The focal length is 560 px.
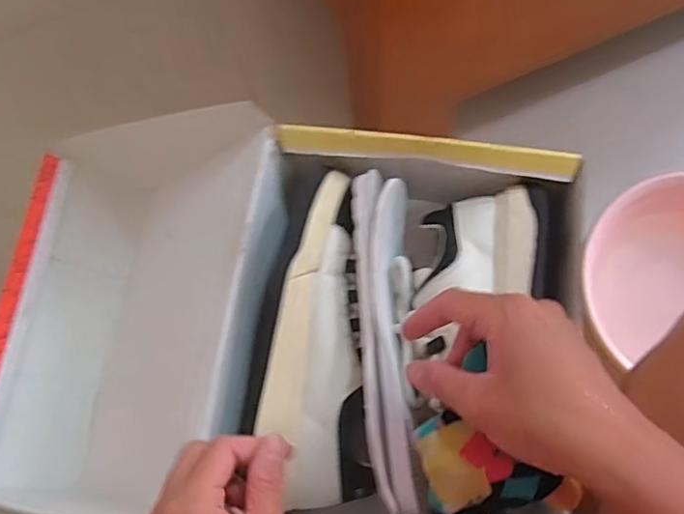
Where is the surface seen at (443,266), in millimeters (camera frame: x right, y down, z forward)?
(74, 8, 398)

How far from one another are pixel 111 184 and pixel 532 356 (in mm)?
460

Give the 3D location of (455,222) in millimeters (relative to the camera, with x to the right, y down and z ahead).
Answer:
(85, -23, 416)

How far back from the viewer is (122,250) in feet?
1.849

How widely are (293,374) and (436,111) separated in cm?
54.6

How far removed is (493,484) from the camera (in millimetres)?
261

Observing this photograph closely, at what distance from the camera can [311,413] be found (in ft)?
1.205

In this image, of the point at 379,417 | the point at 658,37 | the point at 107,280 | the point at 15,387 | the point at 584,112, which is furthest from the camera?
the point at 584,112

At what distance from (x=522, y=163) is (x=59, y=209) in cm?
40.0

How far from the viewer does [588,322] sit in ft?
2.272

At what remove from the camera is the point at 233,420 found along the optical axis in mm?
390

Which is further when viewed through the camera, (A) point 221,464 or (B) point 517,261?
(B) point 517,261

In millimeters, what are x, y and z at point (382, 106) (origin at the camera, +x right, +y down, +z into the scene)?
(58, -192, 783)

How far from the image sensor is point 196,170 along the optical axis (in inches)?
23.86

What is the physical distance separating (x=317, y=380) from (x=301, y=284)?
6.5 centimetres

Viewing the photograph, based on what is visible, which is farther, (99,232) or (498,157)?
(99,232)

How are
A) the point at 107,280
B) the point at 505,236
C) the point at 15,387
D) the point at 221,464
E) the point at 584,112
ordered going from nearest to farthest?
the point at 221,464, the point at 505,236, the point at 15,387, the point at 107,280, the point at 584,112

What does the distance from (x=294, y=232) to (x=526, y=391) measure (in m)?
0.206

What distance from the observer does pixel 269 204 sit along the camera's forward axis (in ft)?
1.416

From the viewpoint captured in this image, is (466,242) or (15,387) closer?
(466,242)

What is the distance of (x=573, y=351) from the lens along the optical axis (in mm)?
243

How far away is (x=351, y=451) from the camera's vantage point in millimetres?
373

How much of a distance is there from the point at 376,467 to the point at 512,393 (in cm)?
14.7
